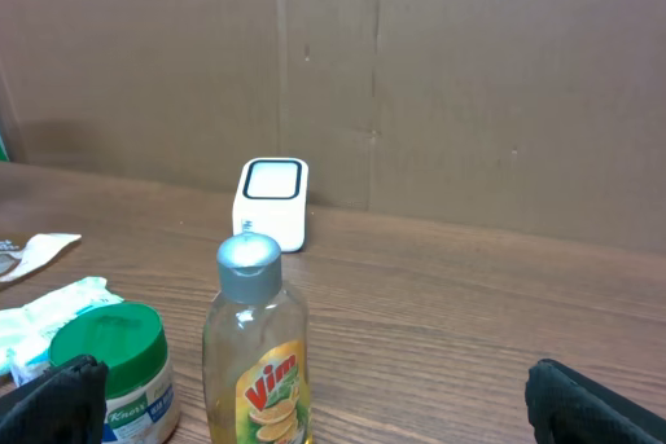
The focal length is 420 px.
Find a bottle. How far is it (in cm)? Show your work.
Position in the image: (257, 379)
Edge pixels: (204, 348), (306, 345)
Apparent size = sqrt((306 - 204)^2 + (348 - 345)^2) = 102 px
Real size ≈ 5.3 cm
Distance = focal length * real size / apparent size = 420 * 5.3 / 102 = 21.8 cm
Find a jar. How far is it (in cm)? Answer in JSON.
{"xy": [115, 334], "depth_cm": 26.2}
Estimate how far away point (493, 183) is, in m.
0.58
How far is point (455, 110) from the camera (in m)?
0.56
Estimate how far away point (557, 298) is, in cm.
44.5
